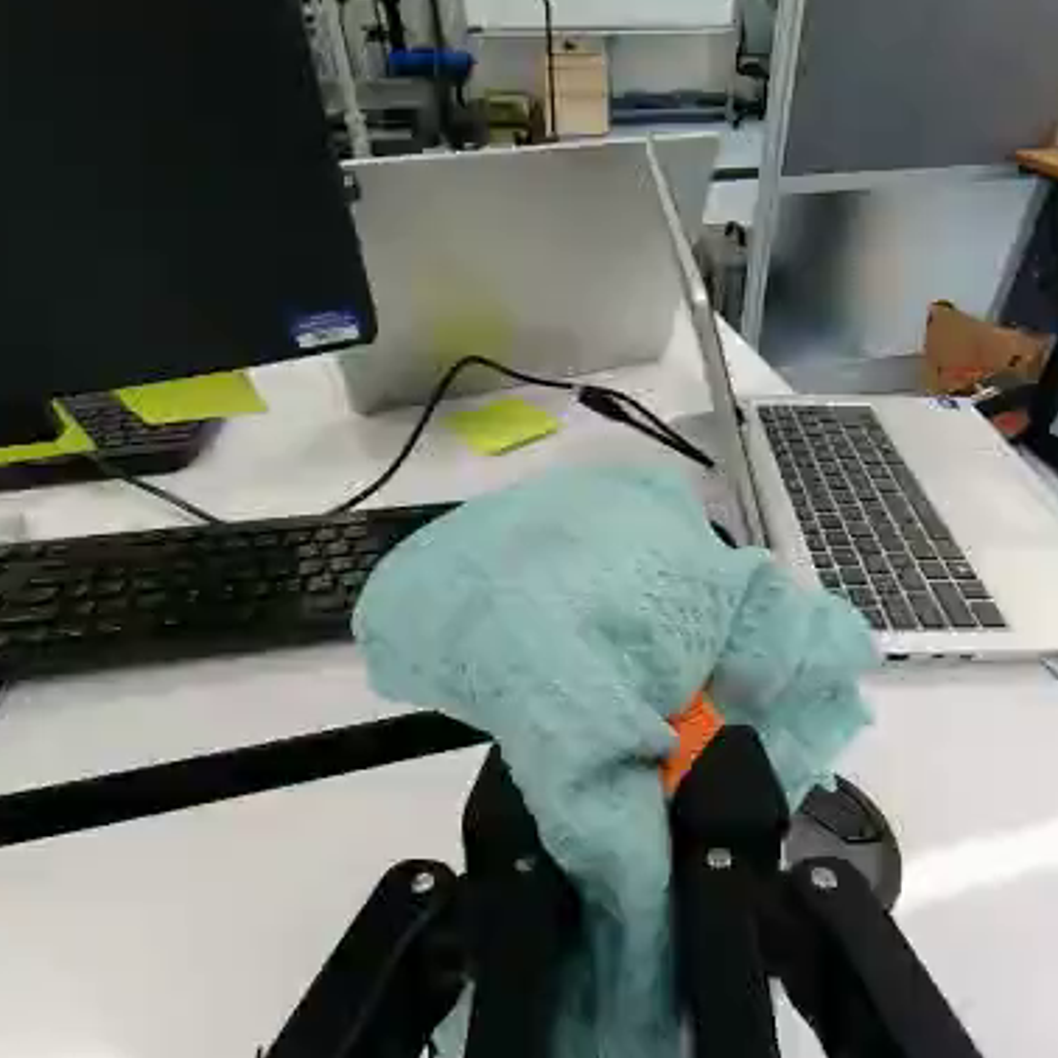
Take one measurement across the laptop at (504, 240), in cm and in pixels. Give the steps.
Actual size ≈ 18.0 cm
Edge pixels: (497, 148), (514, 366)
Size in the image = √((514 - 497)² + (366 - 148)²) = 219 px
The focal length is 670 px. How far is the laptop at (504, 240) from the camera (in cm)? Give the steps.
Depth = focal length · actual size / size in the image = 670 · 18.0 / 219 = 55.1 cm
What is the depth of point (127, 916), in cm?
28.9
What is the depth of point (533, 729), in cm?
10.9
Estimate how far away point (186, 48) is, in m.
0.275
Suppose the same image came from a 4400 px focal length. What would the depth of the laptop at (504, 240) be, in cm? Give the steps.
Depth = focal length · actual size / size in the image = 4400 · 18.0 / 219 = 361.6 cm
